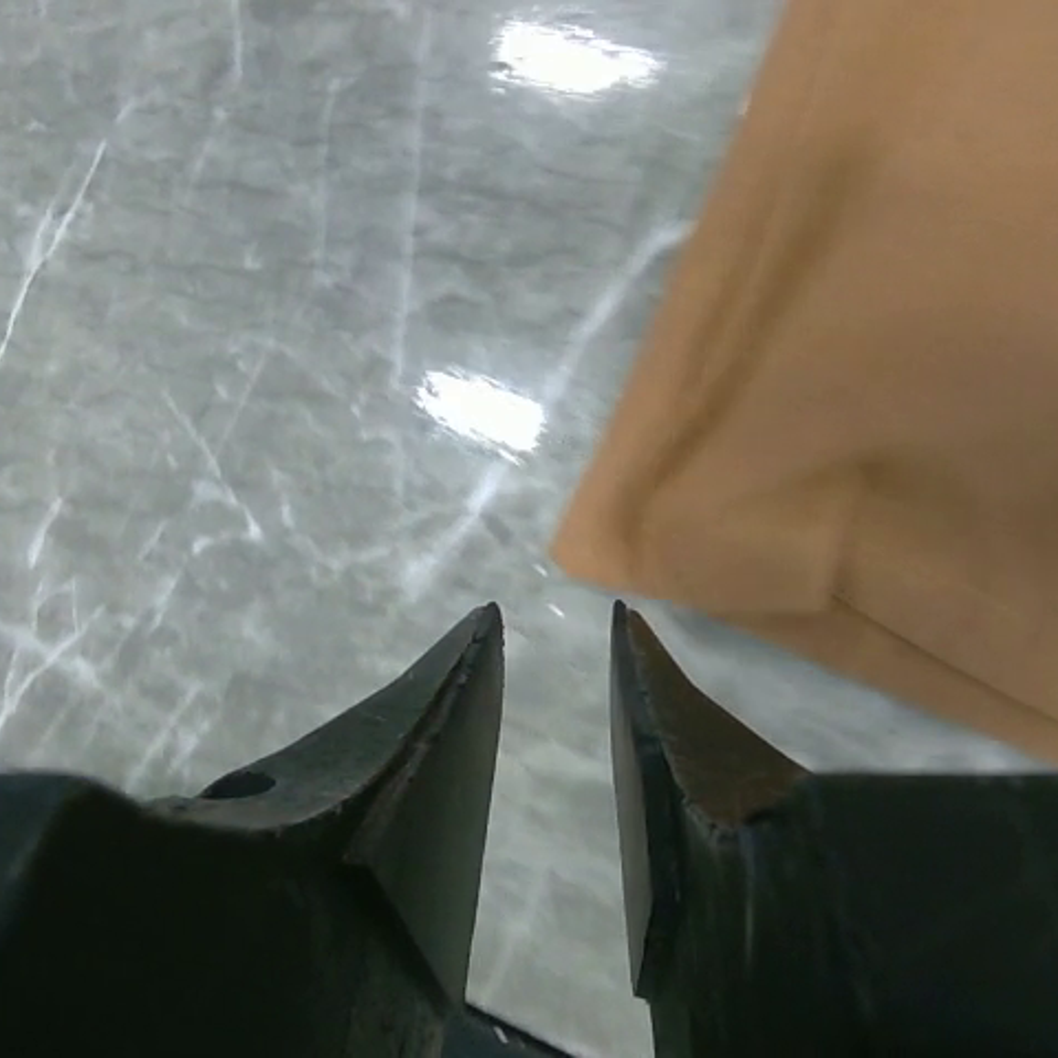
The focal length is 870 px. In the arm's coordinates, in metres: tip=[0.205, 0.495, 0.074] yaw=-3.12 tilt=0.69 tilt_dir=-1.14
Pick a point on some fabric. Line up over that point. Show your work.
Fabric: pixel (942, 430)
Going straight down, the gripper lands at: (637, 548)
Error right in the picture ≈ 0.063 m
Error up in the picture ≈ 0.030 m
Picture right, in the arm's axes = (cos(yaw), sin(yaw)) = (cos(-3.12), sin(-3.12)) = (-1.000, -0.022)
Picture up, in the arm's axes = (-sin(yaw), cos(yaw)) = (0.022, -1.000)
Move = error right · picture right + error up · picture up = 0.063 · (-1.000, -0.022) + 0.030 · (0.022, -1.000) = (-0.062, -0.031) m
New position = tip + move = (0.205, 0.495) + (-0.062, -0.031) = (0.143, 0.464) m
Length of the move = √((-0.062)² + (-0.031)²) = 0.069 m
Lined up before the move (within 0.02 m)? 0.069 ≥ 0.02, so no
